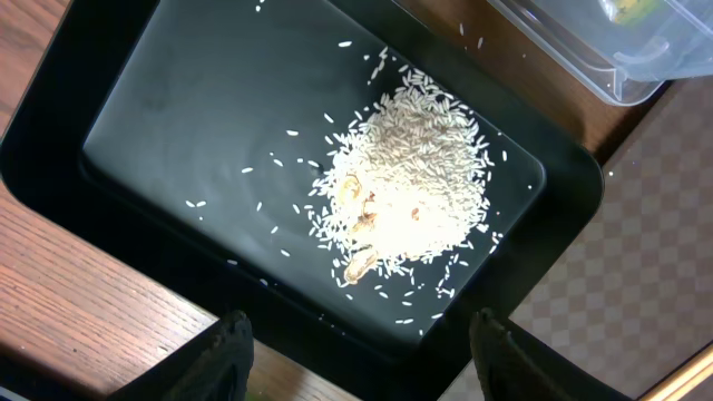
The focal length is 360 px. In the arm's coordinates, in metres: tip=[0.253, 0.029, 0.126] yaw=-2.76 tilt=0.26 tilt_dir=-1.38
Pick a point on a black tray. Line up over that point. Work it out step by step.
Black tray: pixel (384, 365)
Spot straight below the gripper: (347, 214)
Offset right in the image ≈ 0.026 m
Offset up in the image ≈ -0.107 m
Image right, in the arm's axes = (cos(yaw), sin(yaw)) = (cos(-2.76), sin(-2.76)) = (-0.928, -0.372)
Image up, in the arm's axes = (-sin(yaw), cos(yaw)) = (0.372, -0.928)
Move = offset right × image right + offset up × image up = 0.026 × (-0.928, -0.372) + (-0.107) × (0.372, -0.928) = (-0.064, 0.090) m
Goal = tip + move = (0.253, 0.029) + (-0.064, 0.090) = (0.189, 0.119) m
Length of the move = √((-0.064)² + 0.090²) = 0.110 m
Lined up to begin with (within 0.02 m)? 0.110 ≥ 0.02, so no
